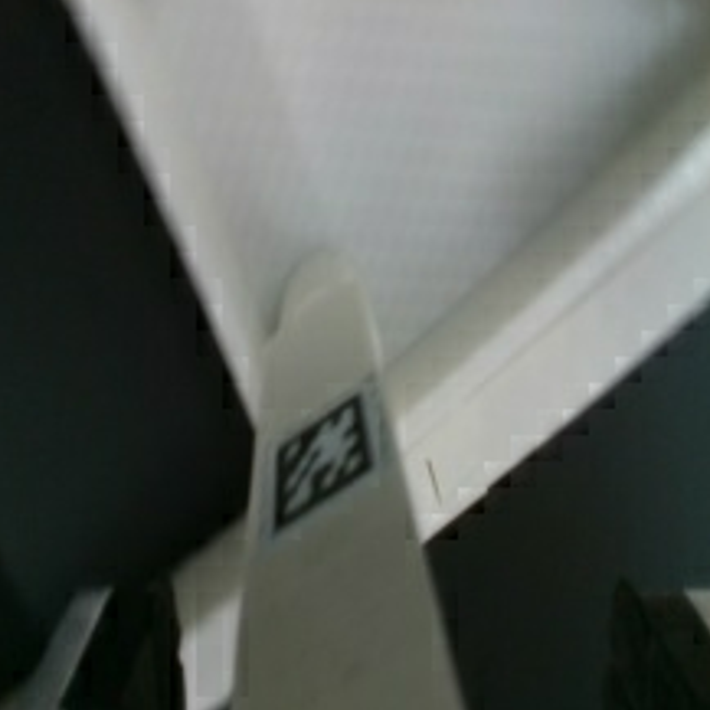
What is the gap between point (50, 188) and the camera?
0.167 m

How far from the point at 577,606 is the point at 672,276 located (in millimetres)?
97

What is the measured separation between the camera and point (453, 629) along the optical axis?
0.726ft

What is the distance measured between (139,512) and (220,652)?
55 millimetres

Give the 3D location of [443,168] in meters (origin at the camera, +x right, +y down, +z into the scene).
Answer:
(0.031, -0.036, 0.179)

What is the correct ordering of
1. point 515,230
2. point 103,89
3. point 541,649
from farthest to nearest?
point 541,649
point 515,230
point 103,89

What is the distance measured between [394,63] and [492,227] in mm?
48

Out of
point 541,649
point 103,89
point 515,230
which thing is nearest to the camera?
point 103,89

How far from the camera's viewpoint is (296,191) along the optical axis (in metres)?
0.174

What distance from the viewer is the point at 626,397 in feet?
0.685

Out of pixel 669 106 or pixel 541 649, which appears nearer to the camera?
pixel 669 106

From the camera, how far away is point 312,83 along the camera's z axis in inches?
6.64

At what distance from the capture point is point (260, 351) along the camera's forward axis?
17.8 centimetres

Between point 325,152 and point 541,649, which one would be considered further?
point 541,649

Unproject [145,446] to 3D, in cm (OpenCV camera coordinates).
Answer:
(-7.6, 1.9, 18.9)

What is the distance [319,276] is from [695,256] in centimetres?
12.3

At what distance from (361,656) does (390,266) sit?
0.380 feet

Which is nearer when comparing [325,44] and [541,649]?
[325,44]

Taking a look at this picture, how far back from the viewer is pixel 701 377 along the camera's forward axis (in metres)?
0.211

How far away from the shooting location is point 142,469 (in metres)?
0.190

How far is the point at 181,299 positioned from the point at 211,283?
0.086 ft

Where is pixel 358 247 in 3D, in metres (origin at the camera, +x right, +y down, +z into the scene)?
(0.001, -0.021, 0.181)

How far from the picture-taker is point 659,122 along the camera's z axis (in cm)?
16.7
